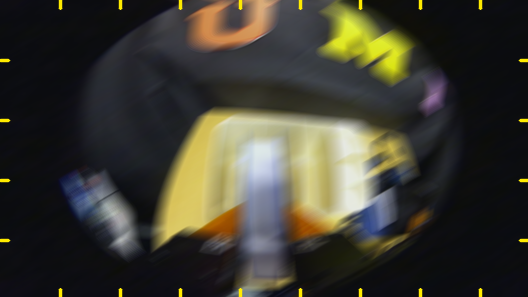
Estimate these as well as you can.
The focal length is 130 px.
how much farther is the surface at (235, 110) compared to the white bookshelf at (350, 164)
about 28.4 cm
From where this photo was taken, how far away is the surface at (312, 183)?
about 37.1 cm
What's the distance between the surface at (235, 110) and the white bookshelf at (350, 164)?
about 49.6 cm
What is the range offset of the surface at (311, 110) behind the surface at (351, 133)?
about 21.0 cm
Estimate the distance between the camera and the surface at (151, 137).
about 48.2 cm
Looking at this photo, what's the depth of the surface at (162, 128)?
about 53.0 cm
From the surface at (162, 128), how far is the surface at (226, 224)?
about 69.4 cm
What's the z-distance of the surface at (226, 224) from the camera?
about 9.1 cm
